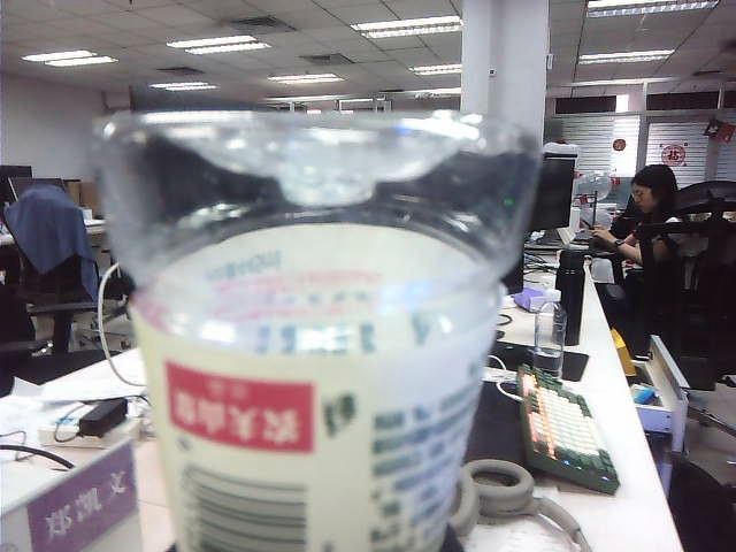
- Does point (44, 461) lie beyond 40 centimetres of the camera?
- yes
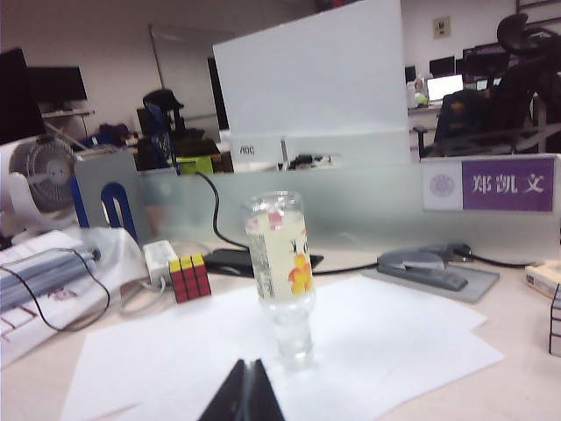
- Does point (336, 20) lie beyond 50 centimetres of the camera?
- yes
